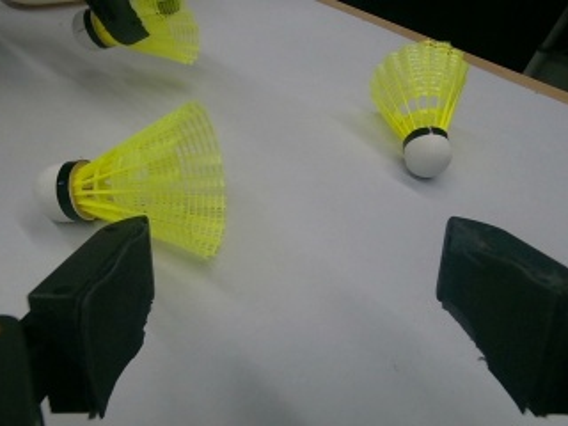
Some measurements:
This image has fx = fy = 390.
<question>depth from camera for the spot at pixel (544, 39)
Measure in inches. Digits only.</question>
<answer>55.5</answer>
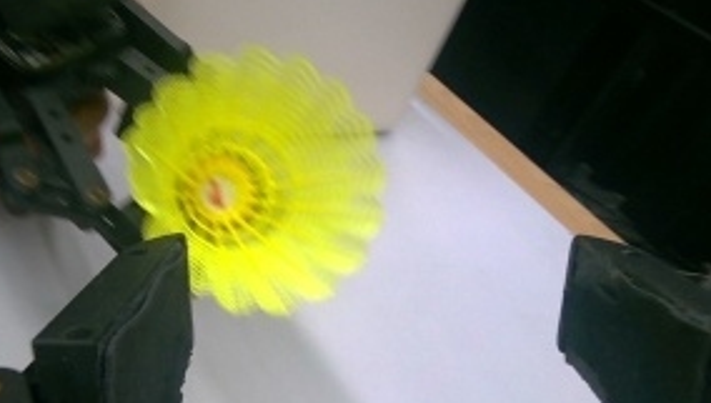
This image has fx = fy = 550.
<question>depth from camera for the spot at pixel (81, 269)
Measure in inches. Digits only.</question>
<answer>10.5</answer>
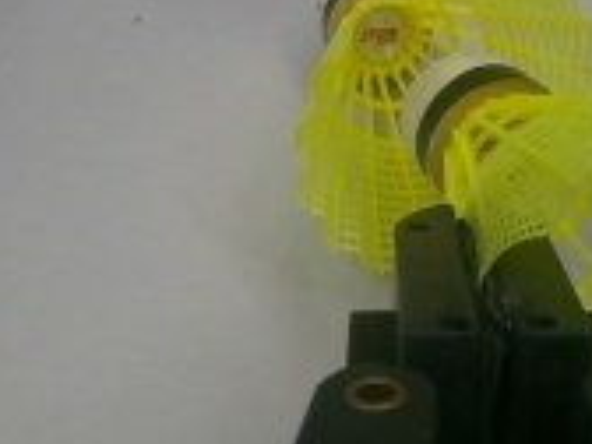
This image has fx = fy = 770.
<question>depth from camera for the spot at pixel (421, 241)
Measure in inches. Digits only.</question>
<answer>3.9</answer>
